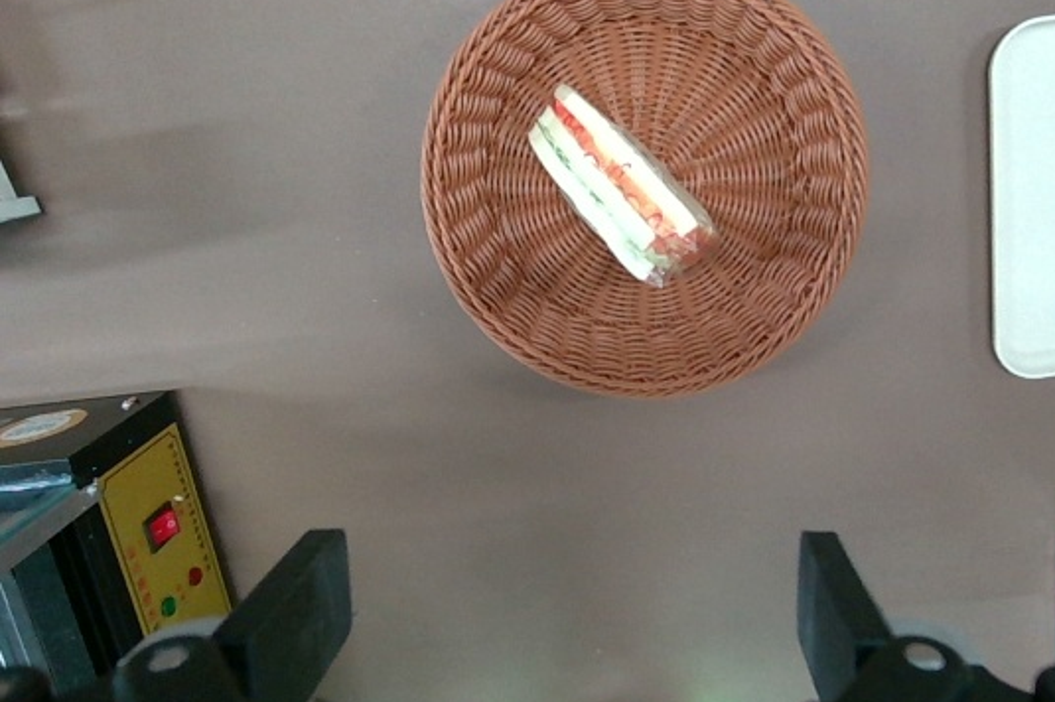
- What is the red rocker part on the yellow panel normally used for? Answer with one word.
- Switching
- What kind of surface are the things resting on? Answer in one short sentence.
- They are on a plain, smooth greyish-brown surface.
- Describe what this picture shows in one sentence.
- A wrapped sandwich lies in a round brown wicker basket between a black and yellow machine and a white tray-like object, with two dark gripper fingers at the bottom edge.
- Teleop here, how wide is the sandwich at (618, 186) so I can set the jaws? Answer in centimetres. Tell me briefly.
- Just about 5.5 centimetres.
